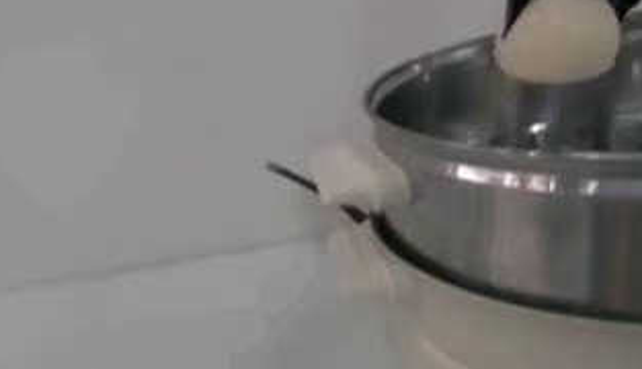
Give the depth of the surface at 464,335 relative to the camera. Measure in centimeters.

33.6 cm

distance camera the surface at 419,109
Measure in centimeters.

45.4 cm

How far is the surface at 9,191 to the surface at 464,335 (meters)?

0.506 m

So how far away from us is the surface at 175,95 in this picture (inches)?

25.7 in

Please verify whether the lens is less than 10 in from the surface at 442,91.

no

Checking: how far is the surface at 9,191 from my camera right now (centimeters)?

65.5 cm

